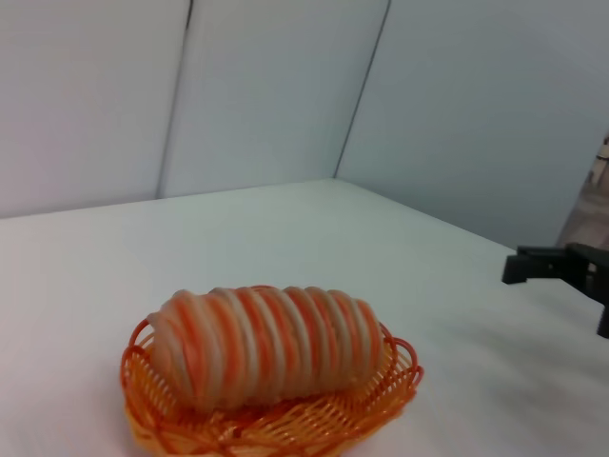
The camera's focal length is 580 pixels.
- the bread at pixel 267,346 range from camera (cm): 29
- the spot at pixel 499,268 or the basket at pixel 395,376 in front: basket at pixel 395,376
- larger camera distance the spot at pixel 597,93 or the spot at pixel 156,79: spot at pixel 597,93
- the spot at pixel 136,190 z-depth (cm): 57
- the spot at pixel 254,96 range from camera (cm): 67
- depth reading for the spot at pixel 317,357 (cm): 31
- est. distance the spot at pixel 597,93 to the basket at pixel 395,376 (cm): 63
- the spot at pixel 477,355 distance to camera (cm): 47
